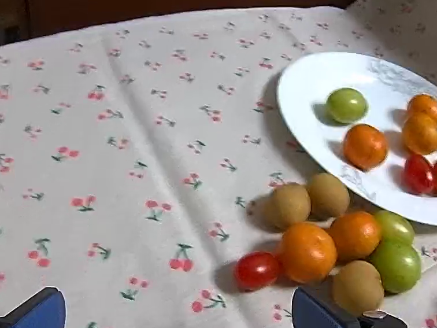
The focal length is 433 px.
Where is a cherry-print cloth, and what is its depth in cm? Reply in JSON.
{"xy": [65, 166], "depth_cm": 26.7}
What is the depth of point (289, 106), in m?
0.310
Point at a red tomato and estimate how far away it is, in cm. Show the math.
Location: (257, 270)
Opposite edges: (250, 253), (264, 287)
Size in pixels = √((264 − 250)² + (287 − 253)²) = 37 px
True size ≈ 1.9 cm
Depth = focal length × true size / size in pixels = 433 × 1.9 / 37 = 22.2 cm
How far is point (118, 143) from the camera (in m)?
0.284
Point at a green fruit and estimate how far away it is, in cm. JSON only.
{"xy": [345, 105], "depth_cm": 30.4}
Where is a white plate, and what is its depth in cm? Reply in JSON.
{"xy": [308, 79], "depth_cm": 34.3}
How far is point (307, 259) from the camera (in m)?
0.215
